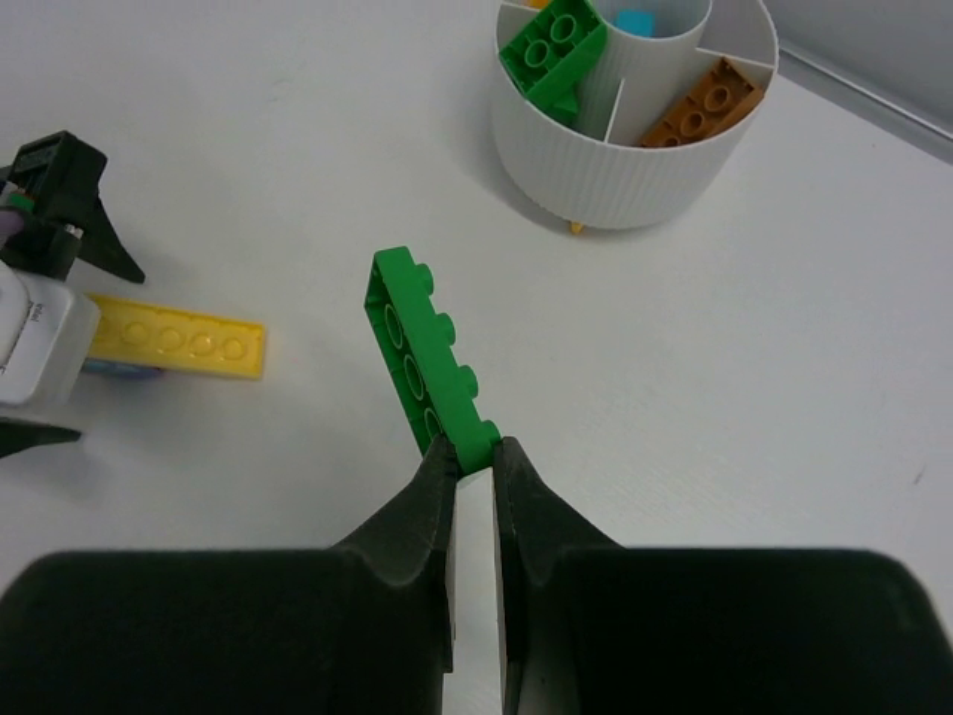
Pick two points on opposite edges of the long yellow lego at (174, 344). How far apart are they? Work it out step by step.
Physical size: about 3.2 cm
Endpoints: (171, 368), (179, 310)
Apparent size = sqrt((179 - 171)^2 + (368 - 310)^2) = 59 px
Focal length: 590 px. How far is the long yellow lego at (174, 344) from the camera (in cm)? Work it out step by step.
Depth = focal length * physical size / apparent size = 590 * 3.2 / 59 = 32.0 cm
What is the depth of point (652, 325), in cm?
34.9
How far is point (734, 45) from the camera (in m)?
0.326
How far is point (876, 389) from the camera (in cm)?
33.9
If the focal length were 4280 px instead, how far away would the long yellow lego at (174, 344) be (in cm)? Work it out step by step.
Depth = focal length * physical size / apparent size = 4280 * 3.2 / 59 = 232.1 cm
